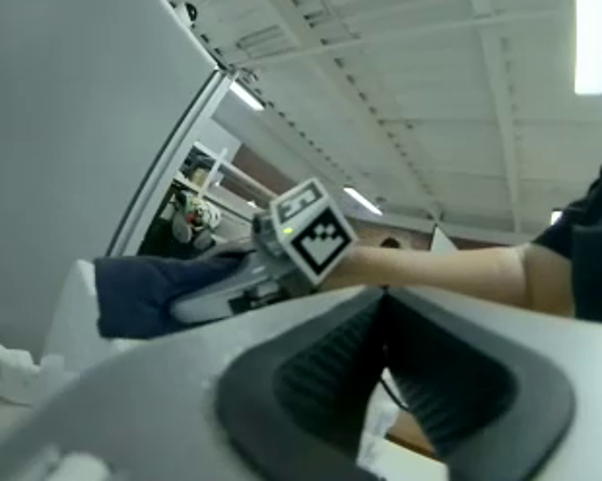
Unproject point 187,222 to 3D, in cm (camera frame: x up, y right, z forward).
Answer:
(9.3, -71.9, 190.7)

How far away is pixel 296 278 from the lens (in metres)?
0.302

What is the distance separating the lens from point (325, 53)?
2.192 metres

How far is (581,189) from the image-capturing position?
2.477m

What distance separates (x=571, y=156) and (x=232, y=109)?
13.579 ft

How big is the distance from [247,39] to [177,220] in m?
1.931

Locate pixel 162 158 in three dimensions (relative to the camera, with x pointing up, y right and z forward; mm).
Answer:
(168, -317, 640)

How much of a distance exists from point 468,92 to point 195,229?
2.337m

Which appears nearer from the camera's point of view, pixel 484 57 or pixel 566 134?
pixel 484 57

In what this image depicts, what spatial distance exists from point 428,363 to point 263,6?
275.7cm

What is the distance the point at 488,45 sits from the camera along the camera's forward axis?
129.6 centimetres

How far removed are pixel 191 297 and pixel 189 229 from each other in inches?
68.72

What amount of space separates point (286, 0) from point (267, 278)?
237.0cm

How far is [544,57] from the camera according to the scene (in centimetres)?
125.9

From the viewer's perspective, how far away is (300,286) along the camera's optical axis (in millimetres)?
309

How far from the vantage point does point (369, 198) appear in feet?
14.026

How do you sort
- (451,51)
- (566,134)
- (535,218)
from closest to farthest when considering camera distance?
(451,51), (566,134), (535,218)

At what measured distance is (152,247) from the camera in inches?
77.18

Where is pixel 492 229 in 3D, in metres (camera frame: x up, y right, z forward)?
(0.012, 2.911, 4.010)

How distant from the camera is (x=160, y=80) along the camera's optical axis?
0.568m

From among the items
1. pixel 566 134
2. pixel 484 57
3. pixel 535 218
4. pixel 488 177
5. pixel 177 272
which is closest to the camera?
pixel 177 272

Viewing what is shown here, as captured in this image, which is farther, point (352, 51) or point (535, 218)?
point (535, 218)
